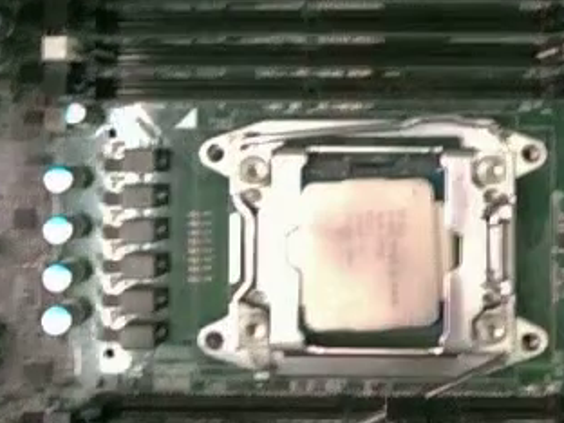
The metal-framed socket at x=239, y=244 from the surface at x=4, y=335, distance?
7.8cm

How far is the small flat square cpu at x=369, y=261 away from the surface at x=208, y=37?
8.2cm

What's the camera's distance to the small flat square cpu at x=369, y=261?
20.7cm

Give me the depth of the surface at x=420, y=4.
20.7cm

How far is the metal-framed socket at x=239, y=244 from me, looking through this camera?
21.6cm

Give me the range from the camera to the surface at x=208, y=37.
21.7cm

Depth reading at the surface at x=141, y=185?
21.6cm

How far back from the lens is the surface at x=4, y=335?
23.3cm

